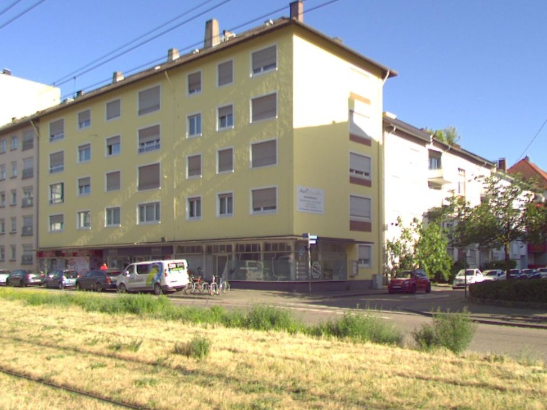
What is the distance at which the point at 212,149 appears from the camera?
3761 cm

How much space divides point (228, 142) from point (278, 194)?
18.3ft

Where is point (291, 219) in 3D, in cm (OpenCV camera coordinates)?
(101, 80, 3271)

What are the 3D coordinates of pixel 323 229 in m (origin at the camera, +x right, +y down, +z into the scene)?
(3.10, 1.47, 34.85)

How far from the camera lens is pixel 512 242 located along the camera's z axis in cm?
2433

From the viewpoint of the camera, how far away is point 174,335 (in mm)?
11012

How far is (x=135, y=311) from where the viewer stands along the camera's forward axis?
14.3 m

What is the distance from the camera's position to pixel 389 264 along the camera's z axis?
150 ft

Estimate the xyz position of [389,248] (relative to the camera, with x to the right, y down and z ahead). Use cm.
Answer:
(931, 345, 4522)

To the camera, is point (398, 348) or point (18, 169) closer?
point (398, 348)

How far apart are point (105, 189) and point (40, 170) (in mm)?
11268

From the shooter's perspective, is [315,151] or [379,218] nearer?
[315,151]

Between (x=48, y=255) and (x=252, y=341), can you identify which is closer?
(x=252, y=341)

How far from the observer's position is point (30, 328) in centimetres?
1264

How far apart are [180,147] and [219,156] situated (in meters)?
4.00

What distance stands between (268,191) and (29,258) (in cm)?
3107

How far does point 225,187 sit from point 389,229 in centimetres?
1602

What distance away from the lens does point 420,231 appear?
143ft

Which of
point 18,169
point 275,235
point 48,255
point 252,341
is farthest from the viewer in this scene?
point 18,169

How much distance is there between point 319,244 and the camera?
34.5 m

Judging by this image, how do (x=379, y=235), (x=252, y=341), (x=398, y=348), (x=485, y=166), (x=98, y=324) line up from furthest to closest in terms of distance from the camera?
(x=485, y=166) → (x=379, y=235) → (x=98, y=324) → (x=252, y=341) → (x=398, y=348)

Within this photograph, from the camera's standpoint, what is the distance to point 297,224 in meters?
32.9

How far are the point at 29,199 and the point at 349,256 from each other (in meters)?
34.0
